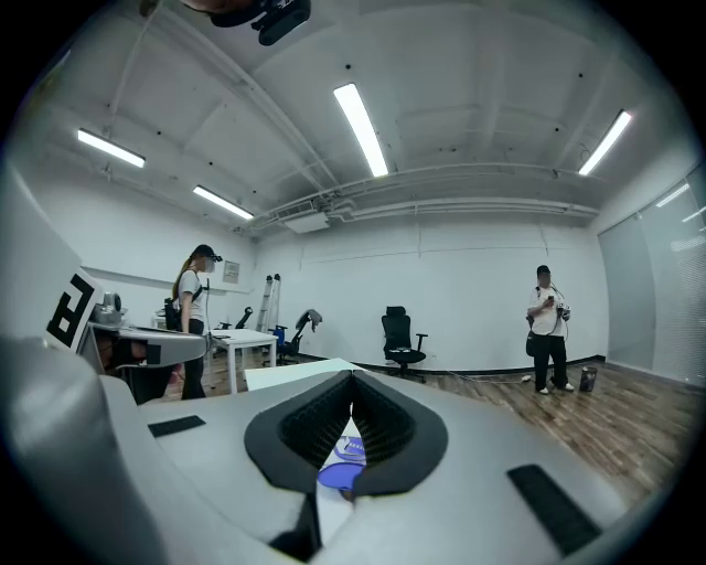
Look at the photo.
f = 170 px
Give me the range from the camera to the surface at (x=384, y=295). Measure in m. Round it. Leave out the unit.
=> 2.9
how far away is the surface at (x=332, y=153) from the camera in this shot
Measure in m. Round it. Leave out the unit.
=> 2.2
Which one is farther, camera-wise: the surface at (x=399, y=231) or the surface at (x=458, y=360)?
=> surface at (x=399, y=231)
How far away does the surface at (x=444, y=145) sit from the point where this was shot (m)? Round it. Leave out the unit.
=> 2.1
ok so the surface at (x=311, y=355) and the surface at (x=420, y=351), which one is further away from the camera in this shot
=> surface at (x=311, y=355)
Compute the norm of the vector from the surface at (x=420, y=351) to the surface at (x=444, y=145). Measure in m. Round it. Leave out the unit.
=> 3.5
